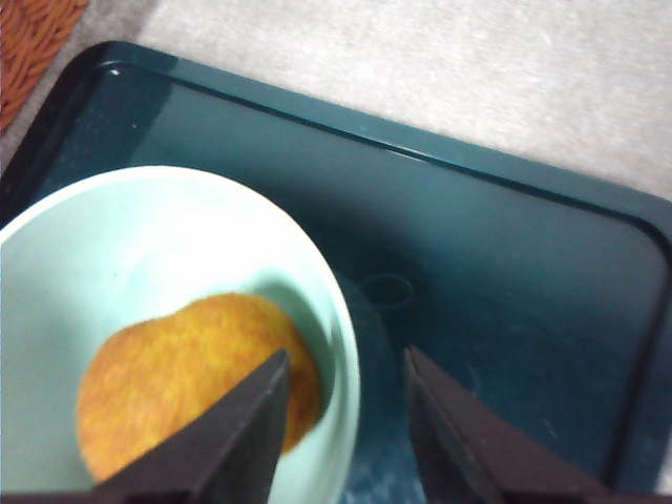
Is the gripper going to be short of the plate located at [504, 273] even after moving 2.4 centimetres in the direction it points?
Yes

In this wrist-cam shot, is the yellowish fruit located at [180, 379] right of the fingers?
No

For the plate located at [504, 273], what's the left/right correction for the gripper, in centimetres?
Right 5.5 centimetres

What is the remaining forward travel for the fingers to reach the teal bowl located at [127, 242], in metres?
0.048 metres

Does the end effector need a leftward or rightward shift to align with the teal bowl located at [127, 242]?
Left

